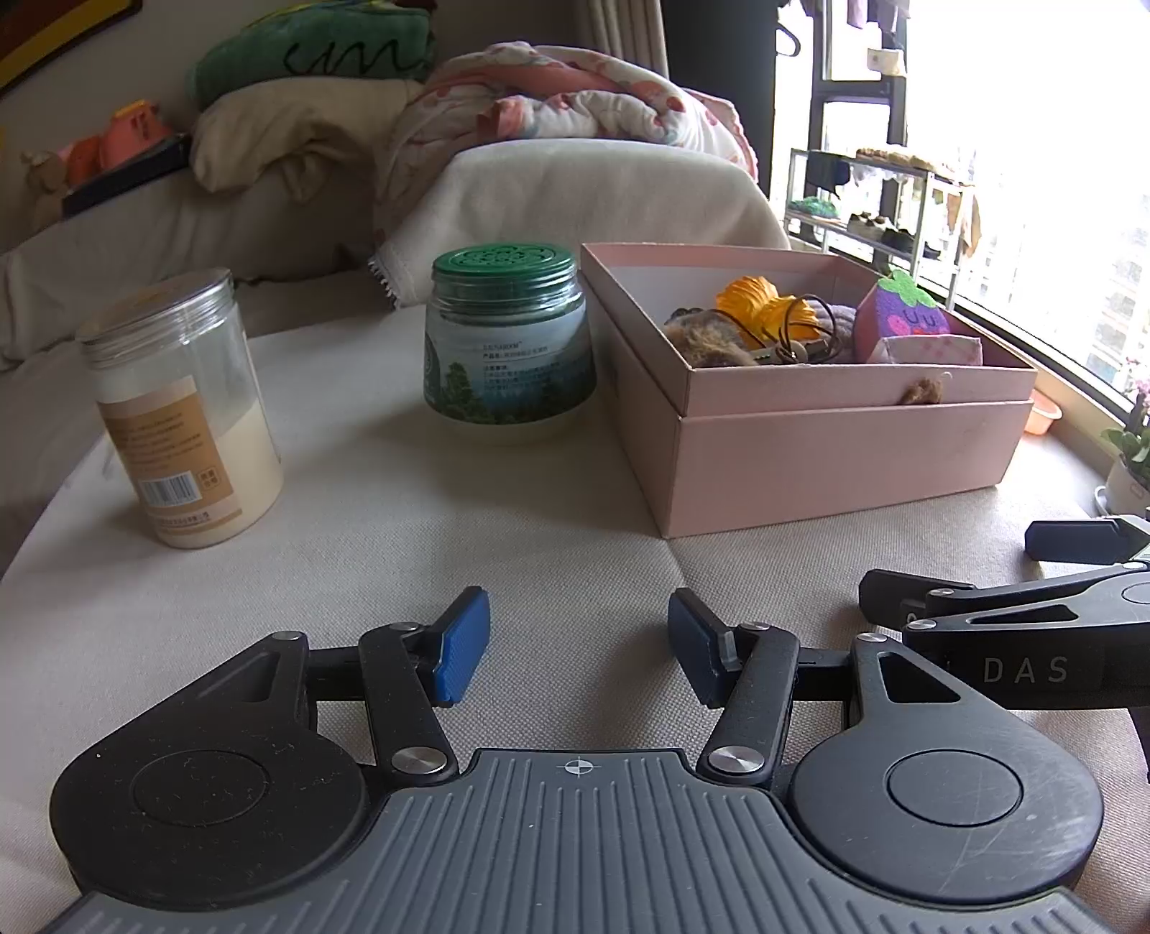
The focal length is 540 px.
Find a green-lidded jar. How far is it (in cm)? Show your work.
Location: (509, 361)
Edges: (425, 340), (589, 340)
Apparent size = 589 - 425 = 164 px
Physical size ≈ 7.4 cm
Depth = focal length * physical size / apparent size = 540 * 7.4 / 164 = 24.4 cm
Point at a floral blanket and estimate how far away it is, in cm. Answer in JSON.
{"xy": [512, 89], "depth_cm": 51.8}
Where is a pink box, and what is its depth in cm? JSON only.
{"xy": [740, 445], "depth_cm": 18.0}
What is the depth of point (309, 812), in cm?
4.7
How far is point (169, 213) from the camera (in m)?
0.721
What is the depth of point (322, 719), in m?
0.128
